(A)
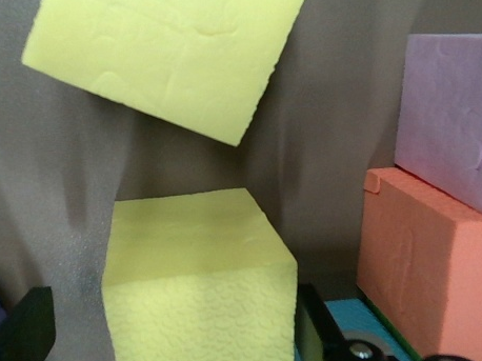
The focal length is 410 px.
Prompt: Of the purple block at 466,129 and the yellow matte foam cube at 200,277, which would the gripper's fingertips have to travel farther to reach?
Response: The purple block.

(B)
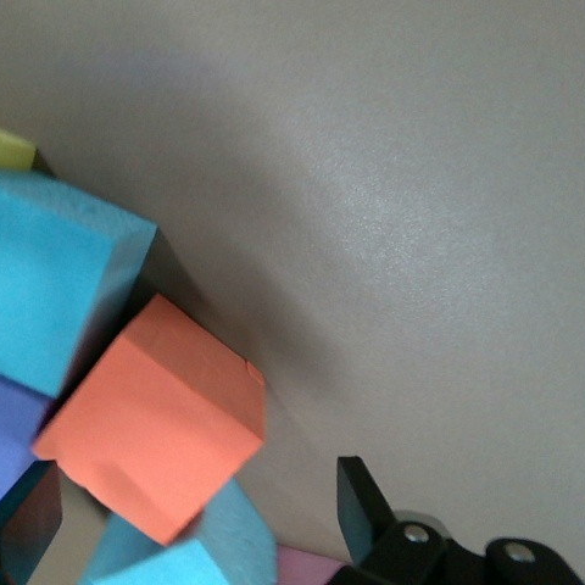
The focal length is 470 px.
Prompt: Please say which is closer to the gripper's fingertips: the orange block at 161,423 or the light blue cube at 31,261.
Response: The orange block.

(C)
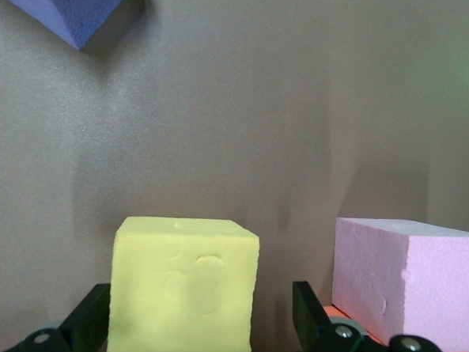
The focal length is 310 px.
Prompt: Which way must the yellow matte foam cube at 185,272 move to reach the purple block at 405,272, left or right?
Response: Right.

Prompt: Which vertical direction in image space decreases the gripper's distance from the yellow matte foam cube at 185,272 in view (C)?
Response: Up.

